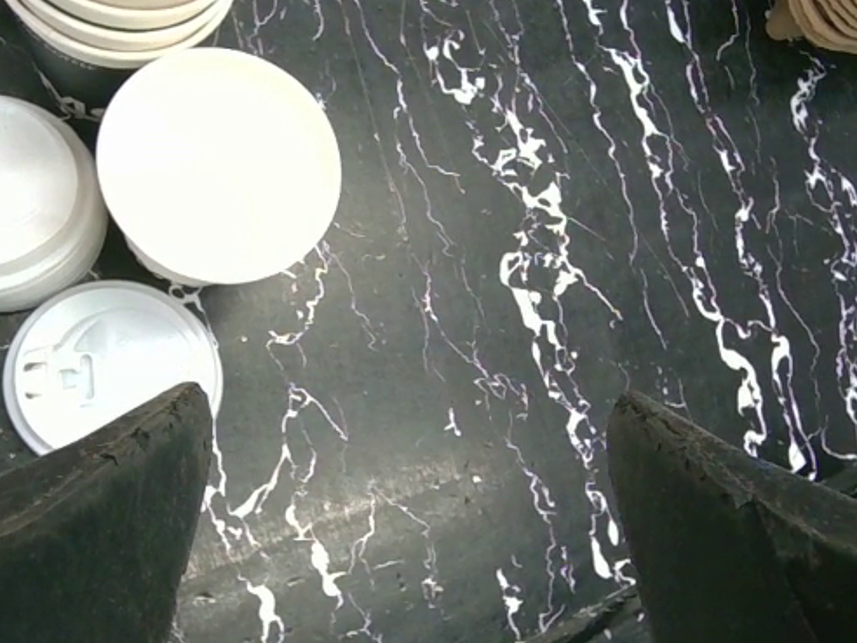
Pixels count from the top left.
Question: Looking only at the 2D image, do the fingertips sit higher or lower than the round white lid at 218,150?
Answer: lower

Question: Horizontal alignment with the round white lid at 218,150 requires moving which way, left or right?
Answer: left

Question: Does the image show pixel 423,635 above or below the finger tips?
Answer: below

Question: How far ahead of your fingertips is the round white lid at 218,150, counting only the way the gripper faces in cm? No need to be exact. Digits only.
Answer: 14

